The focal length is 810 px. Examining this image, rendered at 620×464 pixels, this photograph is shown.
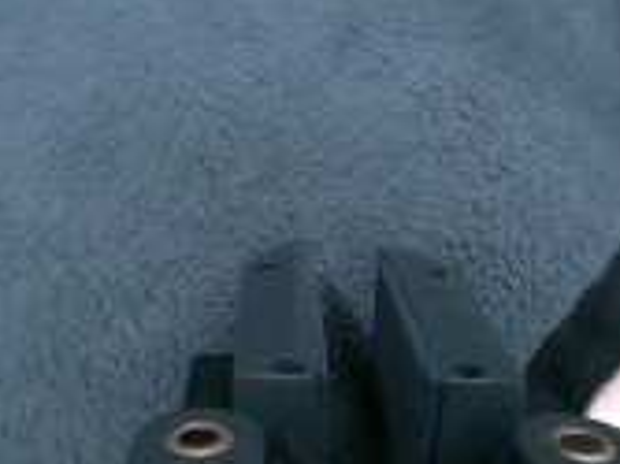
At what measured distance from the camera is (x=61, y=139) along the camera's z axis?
0.354 ft

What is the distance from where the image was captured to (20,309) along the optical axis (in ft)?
0.307

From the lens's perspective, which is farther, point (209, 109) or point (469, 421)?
point (209, 109)

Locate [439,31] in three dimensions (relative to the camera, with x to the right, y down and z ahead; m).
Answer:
(0.019, -0.030, 0.125)

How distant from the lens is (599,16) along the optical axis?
13.2 centimetres

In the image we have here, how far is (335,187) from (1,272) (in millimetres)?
43

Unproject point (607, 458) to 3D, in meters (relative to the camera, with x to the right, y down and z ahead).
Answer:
(0.025, 0.019, 0.067)

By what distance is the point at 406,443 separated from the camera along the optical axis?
0.255 feet

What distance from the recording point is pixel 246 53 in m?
0.120

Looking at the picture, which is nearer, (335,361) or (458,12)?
(335,361)

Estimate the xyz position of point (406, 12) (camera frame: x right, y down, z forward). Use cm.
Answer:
(1.5, -3.3, 12.7)

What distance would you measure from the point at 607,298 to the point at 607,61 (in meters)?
0.043

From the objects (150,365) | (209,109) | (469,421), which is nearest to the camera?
(469,421)

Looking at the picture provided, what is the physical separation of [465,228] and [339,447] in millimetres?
32

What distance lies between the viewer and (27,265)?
97mm

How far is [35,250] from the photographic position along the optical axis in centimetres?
9.8

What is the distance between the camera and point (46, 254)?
3.85 inches

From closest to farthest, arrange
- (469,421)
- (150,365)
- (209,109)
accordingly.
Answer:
(469,421), (150,365), (209,109)

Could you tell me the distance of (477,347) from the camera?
75 millimetres

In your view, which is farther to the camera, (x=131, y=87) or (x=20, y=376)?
(x=131, y=87)

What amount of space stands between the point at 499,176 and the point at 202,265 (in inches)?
1.58

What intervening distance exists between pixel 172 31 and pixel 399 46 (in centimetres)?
3.4

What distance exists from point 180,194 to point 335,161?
0.021 meters
